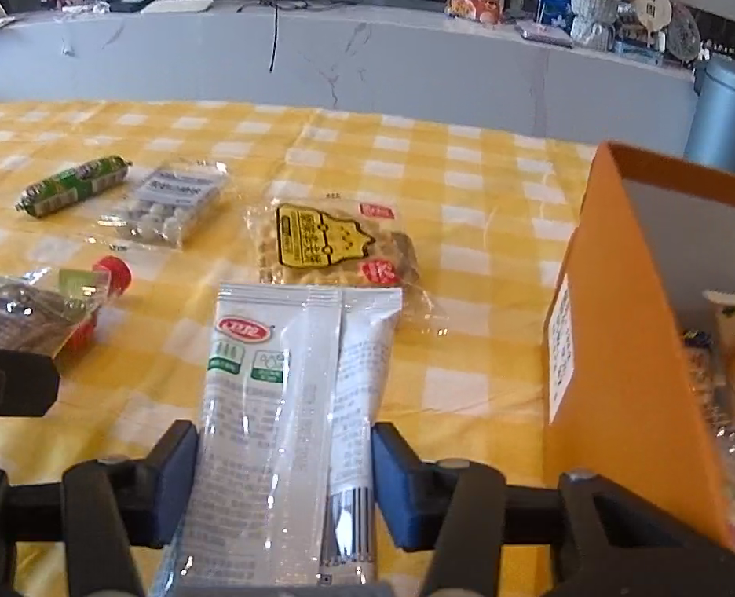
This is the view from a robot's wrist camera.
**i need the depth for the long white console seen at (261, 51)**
approximately 1.453 metres

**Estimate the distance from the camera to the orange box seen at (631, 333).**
approximately 0.165 metres

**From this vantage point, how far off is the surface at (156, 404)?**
approximately 0.245 metres

